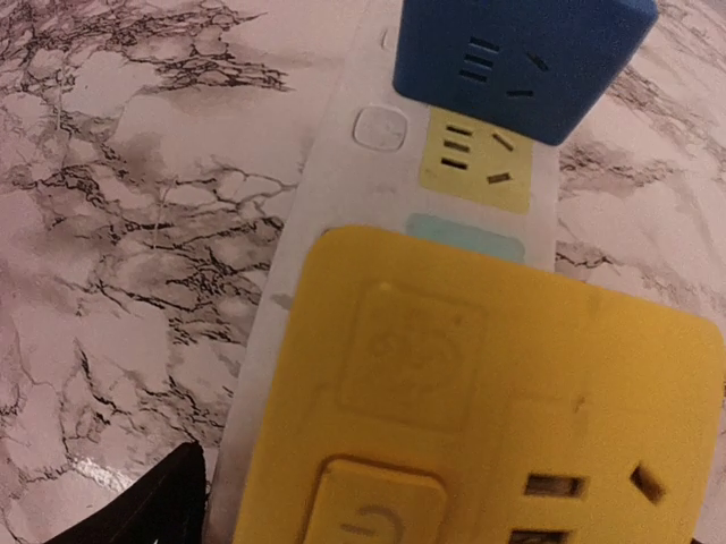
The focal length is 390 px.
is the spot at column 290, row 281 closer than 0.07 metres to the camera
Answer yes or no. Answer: No
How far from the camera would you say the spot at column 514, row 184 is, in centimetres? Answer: Estimated at 10.3 centimetres.
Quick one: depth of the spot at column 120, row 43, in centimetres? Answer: The spot at column 120, row 43 sits about 16.2 centimetres away.
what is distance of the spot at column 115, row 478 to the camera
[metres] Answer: I'd estimate 0.109 metres.
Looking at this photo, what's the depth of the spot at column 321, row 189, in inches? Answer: 4.1 inches, roughly.
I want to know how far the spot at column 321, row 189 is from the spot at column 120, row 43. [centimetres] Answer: Roughly 16.6 centimetres.
